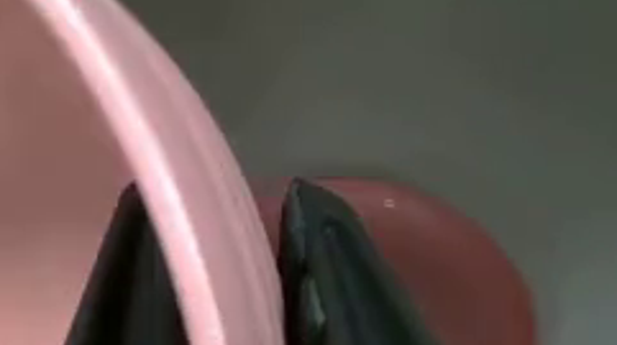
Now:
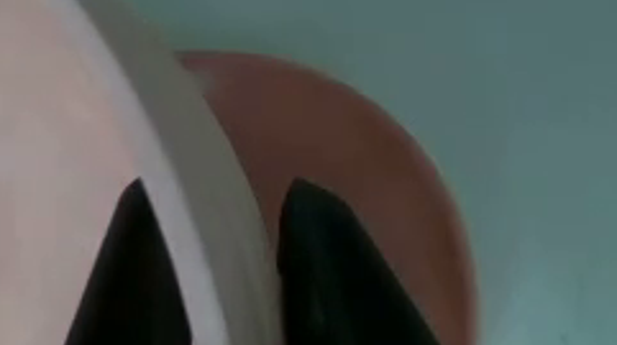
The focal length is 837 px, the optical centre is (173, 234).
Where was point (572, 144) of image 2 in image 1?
[597, 306]
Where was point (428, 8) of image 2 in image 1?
[546, 216]
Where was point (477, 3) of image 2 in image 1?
[572, 223]
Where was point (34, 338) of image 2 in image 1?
hidden
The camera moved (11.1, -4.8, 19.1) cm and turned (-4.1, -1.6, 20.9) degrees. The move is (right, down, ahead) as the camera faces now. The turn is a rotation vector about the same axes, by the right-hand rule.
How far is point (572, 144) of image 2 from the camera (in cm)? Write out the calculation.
In image 1: (597, 306)
Lens distortion: small
Corrected for the turn = (597, 306) rotated by (4.1, 1.6, -20.9) degrees = (615, 85)
Parallax in y = 85 - 144 = -59 px
Pixels from centre = 85 - 234 = -149 px
Depth = (focal length × move down - pixels from centre × move ahead) / parallax = (837 × (-4.8) - (-149) × 19.1) / (-59) = (-4017.6 - (-2845.9)) / (-59) = -1171.7 / (-59) = 19.9 cm
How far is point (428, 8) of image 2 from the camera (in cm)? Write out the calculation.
In image 1: (546, 216)
Lens distortion: small
Corrected for the turn = (546, 216) rotated by (4.1, 1.6, -20.9) degrees = (535, 17)
Parallax in x = 535 - 428 = 107 px
Pixels from centre = 535 - 173 = 362 px
Depth = (focal length × move right - pixels from centre × move ahead) / parallax = (837 × 11.1 - 362 × 19.1) / 107 = (9290.7 - 6914.2) / 107 = 2376.5 / 107 = 22.2 cm
